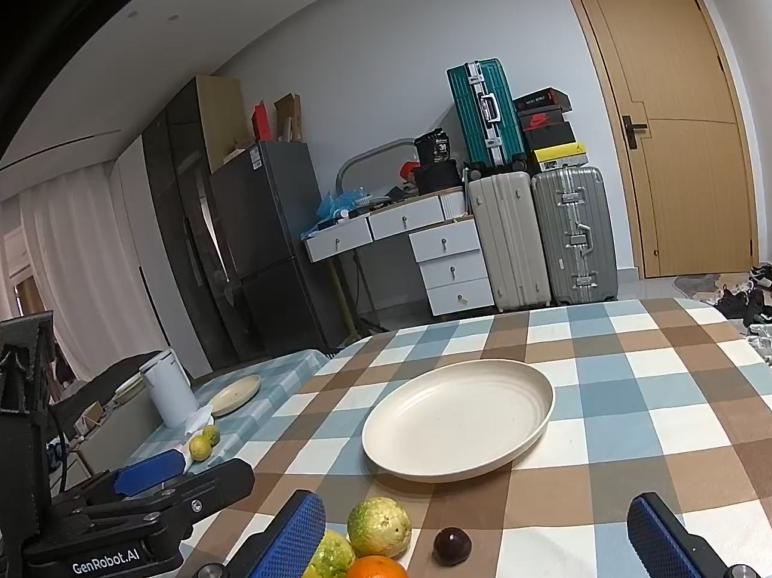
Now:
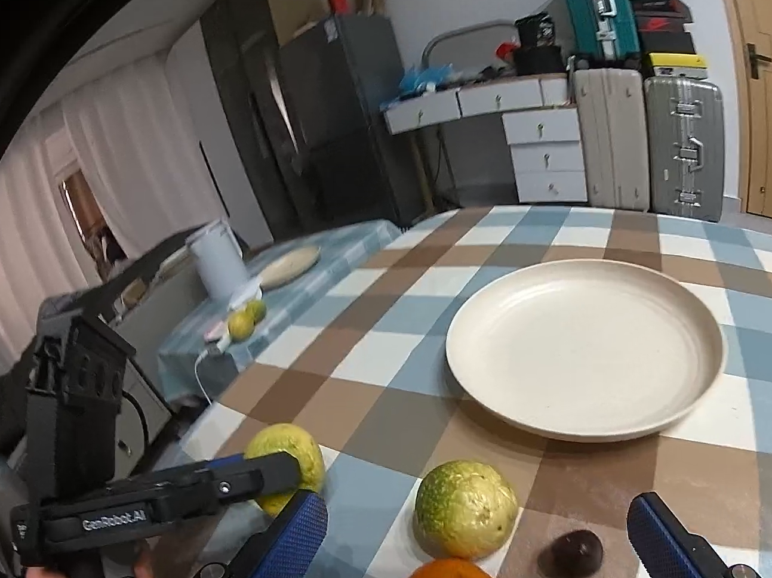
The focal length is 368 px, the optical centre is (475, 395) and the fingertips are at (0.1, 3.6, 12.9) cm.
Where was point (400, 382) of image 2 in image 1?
[335, 470]
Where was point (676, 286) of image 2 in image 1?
[527, 368]
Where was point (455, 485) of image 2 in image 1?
[367, 507]
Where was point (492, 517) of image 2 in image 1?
[390, 523]
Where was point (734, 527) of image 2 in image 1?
[572, 513]
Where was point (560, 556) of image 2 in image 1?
[441, 547]
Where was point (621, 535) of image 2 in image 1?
[486, 533]
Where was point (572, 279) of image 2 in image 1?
[450, 380]
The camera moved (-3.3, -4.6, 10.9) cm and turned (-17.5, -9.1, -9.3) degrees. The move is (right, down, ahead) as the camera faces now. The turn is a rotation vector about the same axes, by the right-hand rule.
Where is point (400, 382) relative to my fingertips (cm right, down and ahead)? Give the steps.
In image 1: (335, 470)
Lens distortion: too large to triangulate
Depth ≈ 28.1 cm
Right of the camera = (x - centre x) * depth / focal length = (400 - 475) * 28.1 / 368 = -5.7 cm
Down from the camera = (y - centre y) * depth / focal length = (382 - 395) * 28.1 / 368 = -1.0 cm
From the fingertips = (right, down, depth) - fingertips = (-5.7, -1.0, 28.1) - (0.1, 3.6, 12.9) = (-5.8, -4.6, 15.2) cm
Would the fingertips close on that exact spot? no
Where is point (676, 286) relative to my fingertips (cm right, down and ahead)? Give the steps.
In image 1: (527, 368)
Lens distortion: too large to triangulate
Depth ≈ 25.8 cm
Right of the camera ≈ 16.4 cm
Down from the camera ≈ -8.9 cm
From the fingertips = (right, down, depth) - fingertips = (16.4, -8.9, 25.8) - (0.1, 3.6, 12.9) = (16.3, -12.5, 12.9) cm
Would the fingertips close on that exact spot? no
